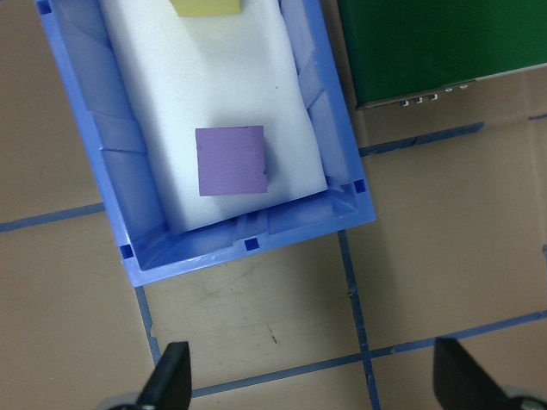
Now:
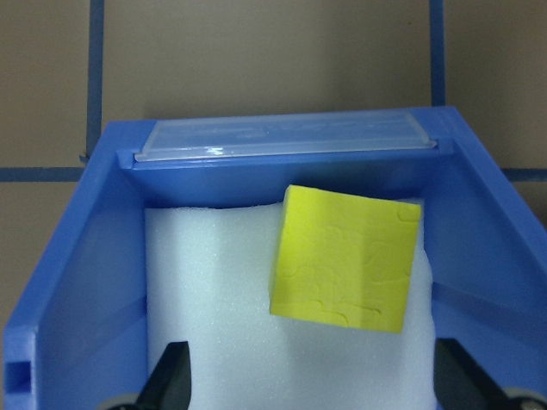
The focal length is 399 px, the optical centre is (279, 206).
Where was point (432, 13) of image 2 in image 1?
out of view
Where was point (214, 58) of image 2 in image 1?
out of view
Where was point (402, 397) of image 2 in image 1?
[279, 64]
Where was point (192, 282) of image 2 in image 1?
[140, 25]
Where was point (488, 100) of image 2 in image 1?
out of view
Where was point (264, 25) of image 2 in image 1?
out of view
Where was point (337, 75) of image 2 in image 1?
out of view
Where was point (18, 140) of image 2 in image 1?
out of view
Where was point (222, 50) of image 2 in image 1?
out of view
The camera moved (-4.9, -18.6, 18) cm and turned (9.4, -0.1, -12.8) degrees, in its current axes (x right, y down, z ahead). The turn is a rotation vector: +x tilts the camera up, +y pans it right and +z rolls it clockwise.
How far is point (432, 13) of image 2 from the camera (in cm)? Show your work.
Same point in image 1: out of view, so can't triangulate
Estimated depth ≈ 27.8 cm
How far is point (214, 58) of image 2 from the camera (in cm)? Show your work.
Same point in image 1: out of view, so can't triangulate
Estimated depth ≈ 27.6 cm
